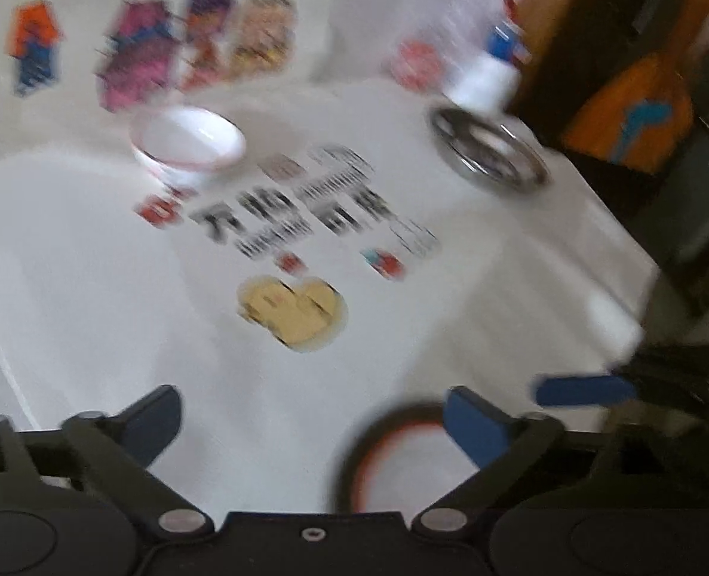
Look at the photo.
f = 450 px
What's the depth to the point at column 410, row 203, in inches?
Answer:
16.8
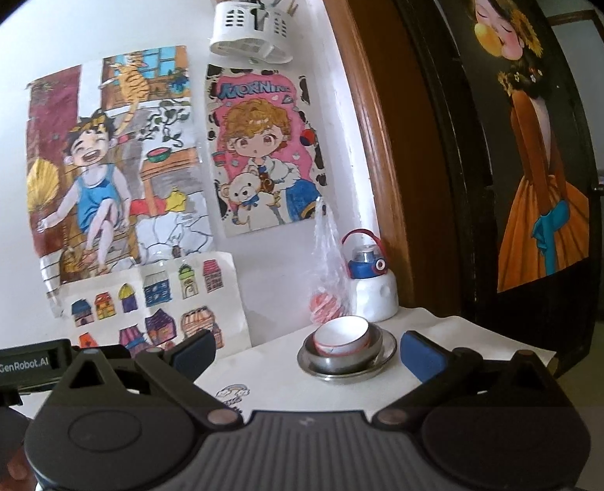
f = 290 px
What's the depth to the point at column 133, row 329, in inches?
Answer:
18.6
